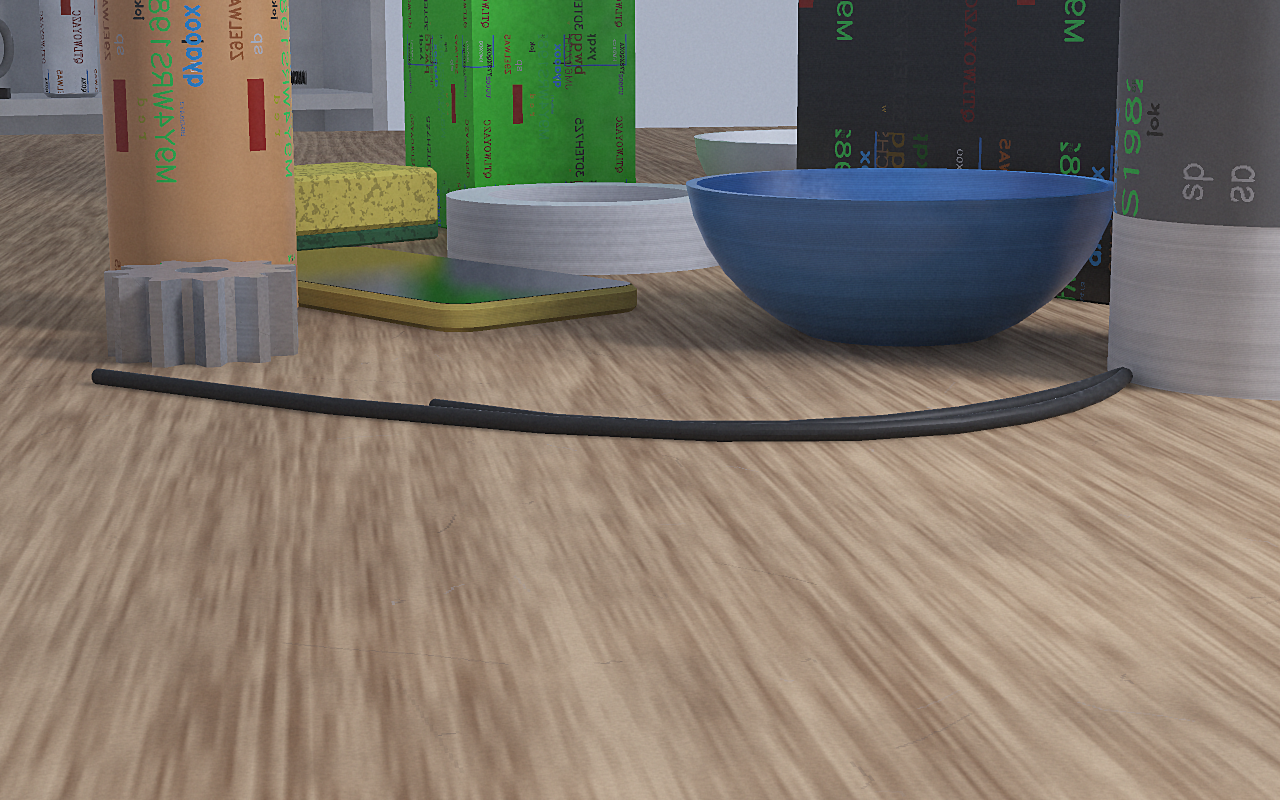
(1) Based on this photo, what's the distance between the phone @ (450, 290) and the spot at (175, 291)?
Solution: 0.11 meters
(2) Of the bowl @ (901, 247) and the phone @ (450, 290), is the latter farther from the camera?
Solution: yes
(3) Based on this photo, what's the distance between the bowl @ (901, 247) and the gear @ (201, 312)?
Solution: 0.18 meters
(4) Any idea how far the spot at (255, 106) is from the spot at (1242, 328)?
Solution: 0.27 meters
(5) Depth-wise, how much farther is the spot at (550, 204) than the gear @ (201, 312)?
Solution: 0.20 meters
